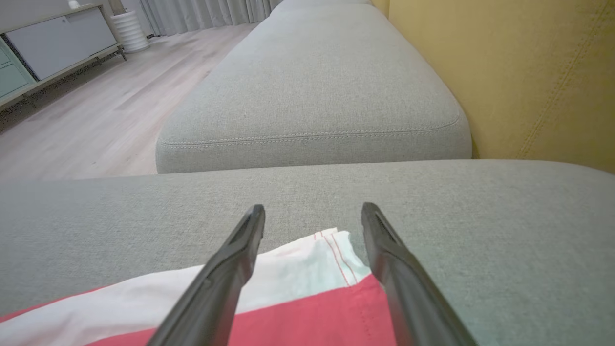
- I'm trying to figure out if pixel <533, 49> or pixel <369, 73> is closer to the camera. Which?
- pixel <533, 49>
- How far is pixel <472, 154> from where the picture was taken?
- 41.1 cm
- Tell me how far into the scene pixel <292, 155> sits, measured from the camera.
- 38.4 cm
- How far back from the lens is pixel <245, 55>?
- 63.8 cm
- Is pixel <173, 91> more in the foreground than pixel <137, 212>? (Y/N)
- N
